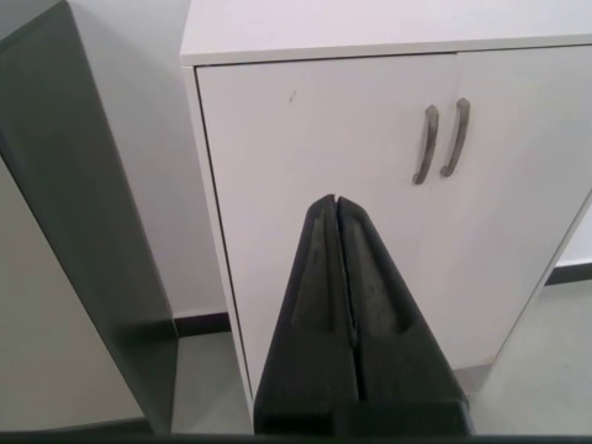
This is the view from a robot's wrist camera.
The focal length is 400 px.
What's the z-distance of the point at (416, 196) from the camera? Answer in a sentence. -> It's 50.7 centimeters away.
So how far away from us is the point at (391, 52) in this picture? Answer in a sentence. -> It's roughly 39.1 centimeters from the lens.
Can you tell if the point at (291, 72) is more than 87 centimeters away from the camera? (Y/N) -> N
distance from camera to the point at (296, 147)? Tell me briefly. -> Roughly 44.0 centimeters.
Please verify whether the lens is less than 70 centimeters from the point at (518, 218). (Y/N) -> Y
